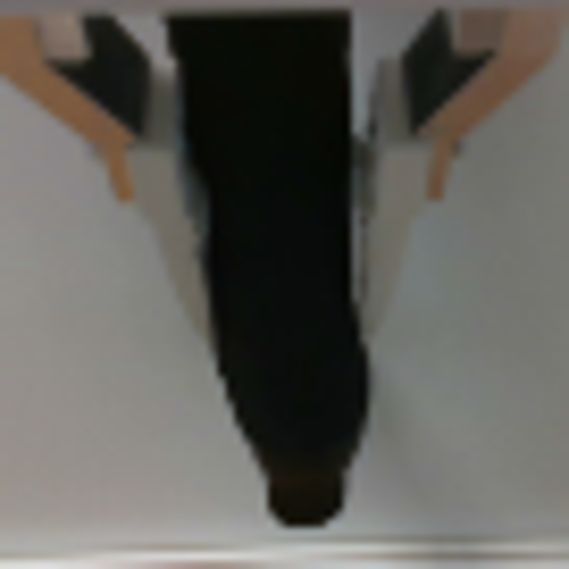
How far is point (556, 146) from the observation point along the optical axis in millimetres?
240

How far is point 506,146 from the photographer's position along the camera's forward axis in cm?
24.1

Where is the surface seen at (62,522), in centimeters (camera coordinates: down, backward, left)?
(8.6, -31.8, 7.9)

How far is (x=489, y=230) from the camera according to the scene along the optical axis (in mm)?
253

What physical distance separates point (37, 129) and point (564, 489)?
20.2cm

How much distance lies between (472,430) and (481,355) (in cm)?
3.0

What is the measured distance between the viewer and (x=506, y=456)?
290mm

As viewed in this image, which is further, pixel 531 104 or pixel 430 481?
pixel 430 481

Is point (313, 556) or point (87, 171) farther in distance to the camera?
point (313, 556)

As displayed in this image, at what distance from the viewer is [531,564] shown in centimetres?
30.2

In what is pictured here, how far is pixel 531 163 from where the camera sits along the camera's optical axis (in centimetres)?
24.3

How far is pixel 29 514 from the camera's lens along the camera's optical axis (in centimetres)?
31.7

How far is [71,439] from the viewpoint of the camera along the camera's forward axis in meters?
0.301

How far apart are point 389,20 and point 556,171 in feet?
0.209

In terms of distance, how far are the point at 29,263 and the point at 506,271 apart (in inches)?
5.62

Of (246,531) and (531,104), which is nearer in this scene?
(531,104)

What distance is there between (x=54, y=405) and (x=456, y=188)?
0.149 meters

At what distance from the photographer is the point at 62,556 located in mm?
322

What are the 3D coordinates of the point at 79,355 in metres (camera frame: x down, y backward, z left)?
(0.023, -0.284, 0.065)

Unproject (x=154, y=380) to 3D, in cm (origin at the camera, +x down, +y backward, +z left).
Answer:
(3.1, -28.6, 4.2)

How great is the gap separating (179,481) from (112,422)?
32 mm
